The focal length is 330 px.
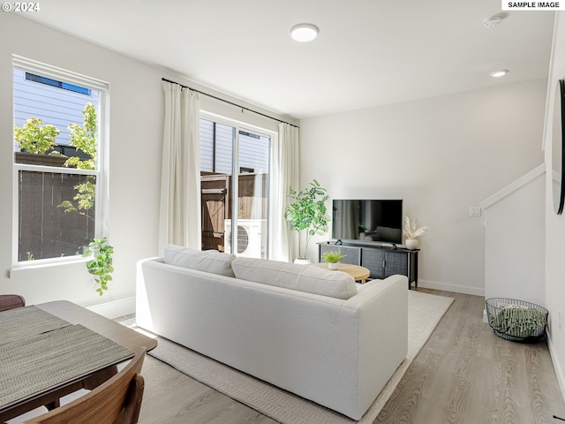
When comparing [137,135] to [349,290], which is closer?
[349,290]

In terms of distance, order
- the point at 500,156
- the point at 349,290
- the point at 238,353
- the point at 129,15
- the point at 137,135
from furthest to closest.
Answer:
the point at 500,156 > the point at 137,135 > the point at 129,15 > the point at 238,353 > the point at 349,290

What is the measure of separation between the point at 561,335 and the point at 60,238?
4.15 meters

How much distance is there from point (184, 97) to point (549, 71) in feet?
13.2

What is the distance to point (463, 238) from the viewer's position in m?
4.49

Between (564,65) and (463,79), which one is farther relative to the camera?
(463,79)

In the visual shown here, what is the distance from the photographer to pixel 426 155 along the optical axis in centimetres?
478

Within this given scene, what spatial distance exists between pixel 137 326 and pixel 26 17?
284 cm

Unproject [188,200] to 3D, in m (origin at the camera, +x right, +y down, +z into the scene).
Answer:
(-1.16, -0.14, 4.03)

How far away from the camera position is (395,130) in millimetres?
5051

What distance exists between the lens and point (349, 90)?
4516mm

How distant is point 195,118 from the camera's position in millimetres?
4133

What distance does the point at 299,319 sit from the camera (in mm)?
1883

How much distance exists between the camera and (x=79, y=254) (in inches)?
129

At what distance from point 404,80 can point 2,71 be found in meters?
4.12

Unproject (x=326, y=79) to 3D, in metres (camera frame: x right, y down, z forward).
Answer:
(0.55, -1.67, 4.09)

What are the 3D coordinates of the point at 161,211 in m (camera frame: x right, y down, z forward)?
(-1.40, -0.01, 3.76)

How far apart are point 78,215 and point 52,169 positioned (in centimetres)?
50

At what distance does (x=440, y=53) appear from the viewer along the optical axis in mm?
3340

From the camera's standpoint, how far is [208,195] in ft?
15.0

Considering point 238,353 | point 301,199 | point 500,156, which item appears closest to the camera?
point 238,353

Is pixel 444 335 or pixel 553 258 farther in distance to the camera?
pixel 444 335

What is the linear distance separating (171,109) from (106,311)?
2333 millimetres
